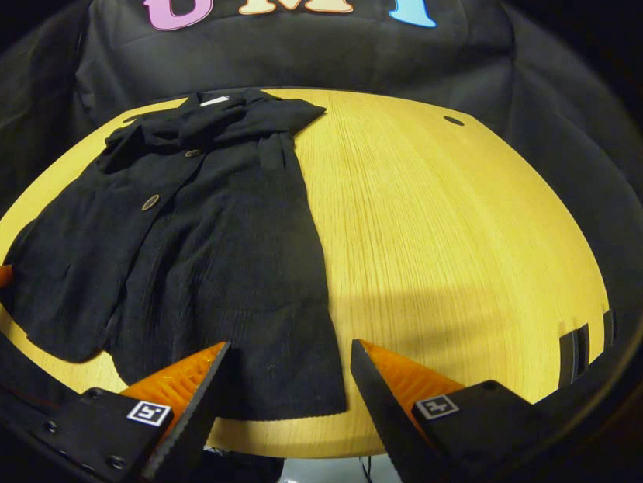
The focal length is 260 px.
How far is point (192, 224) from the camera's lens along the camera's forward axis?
8.09 inches

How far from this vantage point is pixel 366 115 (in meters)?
0.440

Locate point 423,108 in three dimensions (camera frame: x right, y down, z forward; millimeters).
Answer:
(277, -394, 546)

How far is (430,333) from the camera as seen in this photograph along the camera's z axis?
0.162m

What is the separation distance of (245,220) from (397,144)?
279 mm

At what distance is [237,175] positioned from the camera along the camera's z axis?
0.259 m

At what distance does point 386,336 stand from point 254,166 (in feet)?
0.781

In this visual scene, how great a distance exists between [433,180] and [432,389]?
281 mm

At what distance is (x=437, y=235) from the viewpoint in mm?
230

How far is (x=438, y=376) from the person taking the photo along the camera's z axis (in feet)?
0.319

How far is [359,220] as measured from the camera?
0.769 ft

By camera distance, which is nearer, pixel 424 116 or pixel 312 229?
pixel 312 229

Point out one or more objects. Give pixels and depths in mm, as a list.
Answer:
- black corduroy button-up garment (211, 254): 187 mm
- yellow wooden table (451, 230): 237 mm

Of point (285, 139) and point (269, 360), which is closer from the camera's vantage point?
point (269, 360)

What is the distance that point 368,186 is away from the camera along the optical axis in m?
0.274

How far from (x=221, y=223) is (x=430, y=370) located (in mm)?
200

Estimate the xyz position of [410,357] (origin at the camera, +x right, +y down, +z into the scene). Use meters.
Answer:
(0.064, 0.086, 0.149)

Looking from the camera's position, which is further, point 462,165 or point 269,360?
point 462,165
